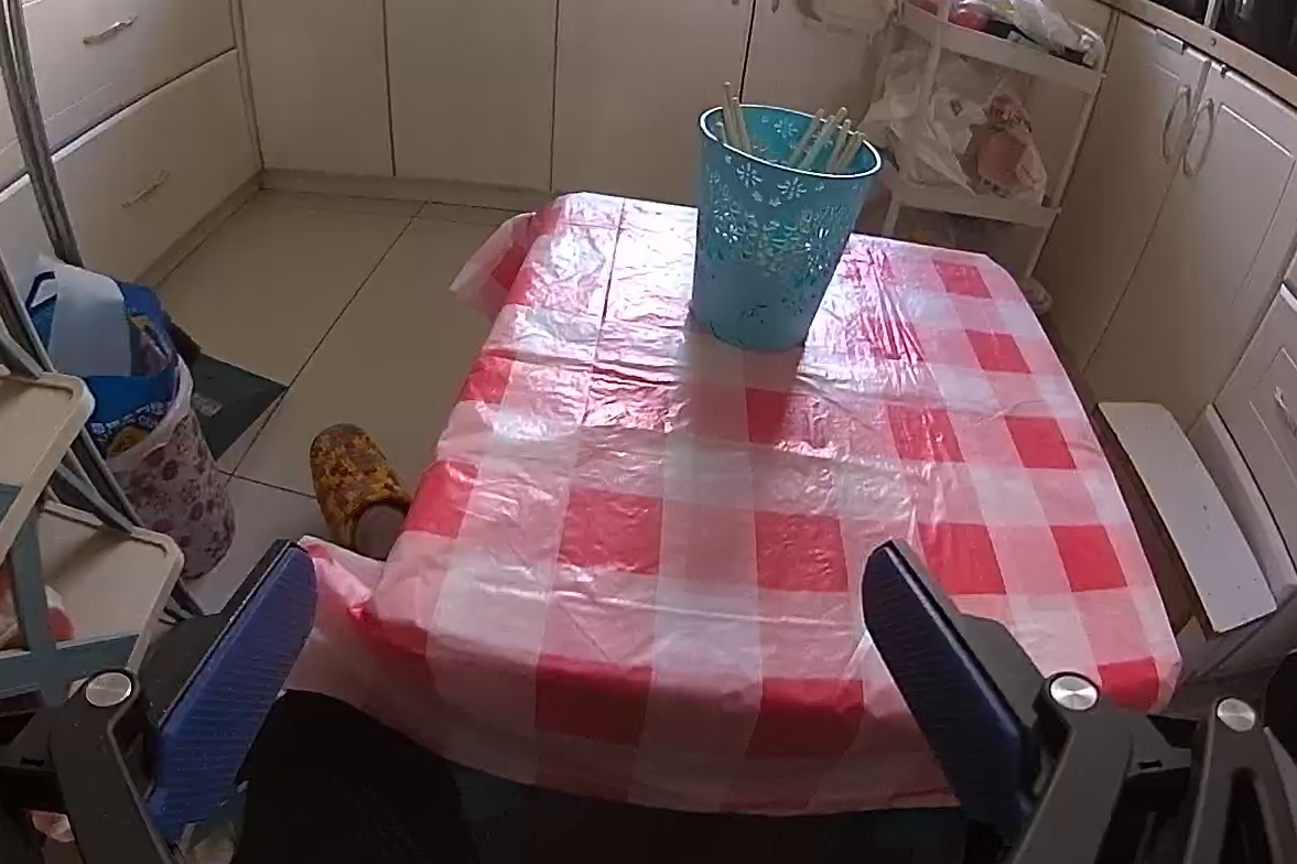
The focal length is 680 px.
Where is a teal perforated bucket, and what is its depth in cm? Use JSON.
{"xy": [770, 228], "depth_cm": 44.5}
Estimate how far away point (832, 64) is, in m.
1.167
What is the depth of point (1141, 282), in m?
0.903
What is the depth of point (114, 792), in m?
0.047
